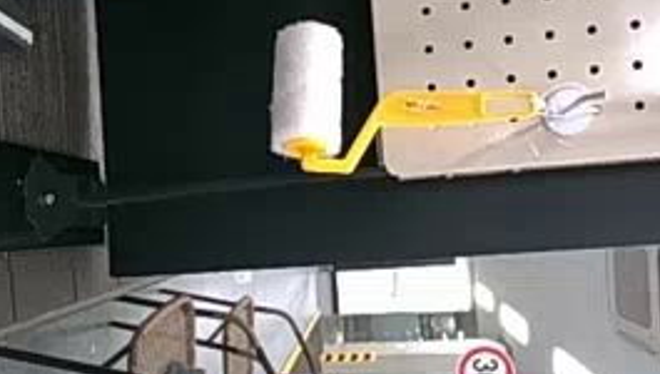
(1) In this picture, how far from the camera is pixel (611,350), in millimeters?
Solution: The camera is 4041 mm from pixel (611,350).
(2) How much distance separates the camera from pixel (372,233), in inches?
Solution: Pixel (372,233) sits about 18.4 in away.
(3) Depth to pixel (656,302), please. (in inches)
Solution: Pixel (656,302) sits about 144.7 in away.
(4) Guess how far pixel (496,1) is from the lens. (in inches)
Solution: Estimated at 17.0 in.
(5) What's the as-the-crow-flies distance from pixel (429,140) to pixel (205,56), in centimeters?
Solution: 22.4 cm
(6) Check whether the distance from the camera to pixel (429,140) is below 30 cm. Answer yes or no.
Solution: no
